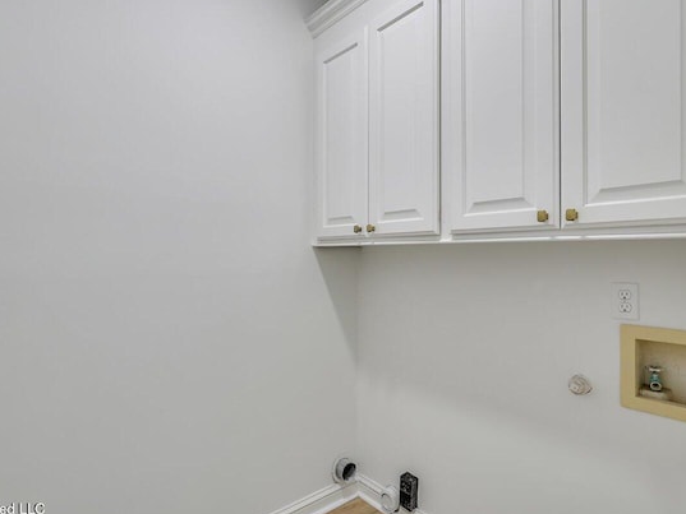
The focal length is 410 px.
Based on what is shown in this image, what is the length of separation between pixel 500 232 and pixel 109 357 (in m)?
1.34

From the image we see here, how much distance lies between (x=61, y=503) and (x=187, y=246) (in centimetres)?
92

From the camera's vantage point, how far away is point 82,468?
4.36ft

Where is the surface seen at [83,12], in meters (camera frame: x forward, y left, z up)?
(1.33, 0.84, 0.80)

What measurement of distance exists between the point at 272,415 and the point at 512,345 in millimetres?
1055

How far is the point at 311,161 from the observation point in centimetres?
191

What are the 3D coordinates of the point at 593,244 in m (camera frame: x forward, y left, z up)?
(1.29, -0.80, 0.04)

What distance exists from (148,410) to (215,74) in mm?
1305

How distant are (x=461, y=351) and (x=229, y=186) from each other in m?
1.17

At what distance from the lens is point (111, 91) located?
4.53 feet

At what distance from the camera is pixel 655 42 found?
91 centimetres

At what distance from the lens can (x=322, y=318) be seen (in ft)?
6.47

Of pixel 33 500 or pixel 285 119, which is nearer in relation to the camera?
pixel 33 500

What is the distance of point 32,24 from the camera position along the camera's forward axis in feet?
4.08

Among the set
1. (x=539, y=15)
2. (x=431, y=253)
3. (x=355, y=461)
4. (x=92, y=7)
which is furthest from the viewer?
(x=355, y=461)

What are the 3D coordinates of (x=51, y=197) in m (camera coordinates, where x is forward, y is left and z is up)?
(1.27, 0.91, 0.19)

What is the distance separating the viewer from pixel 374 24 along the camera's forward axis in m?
1.55

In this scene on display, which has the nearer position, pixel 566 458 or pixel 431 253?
pixel 566 458

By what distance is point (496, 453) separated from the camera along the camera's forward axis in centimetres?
156

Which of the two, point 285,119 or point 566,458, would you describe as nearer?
point 566,458

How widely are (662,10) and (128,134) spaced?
1.54 meters

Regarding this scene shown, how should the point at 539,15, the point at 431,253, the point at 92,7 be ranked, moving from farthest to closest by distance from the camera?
the point at 431,253 > the point at 92,7 > the point at 539,15

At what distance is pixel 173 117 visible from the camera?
151 centimetres
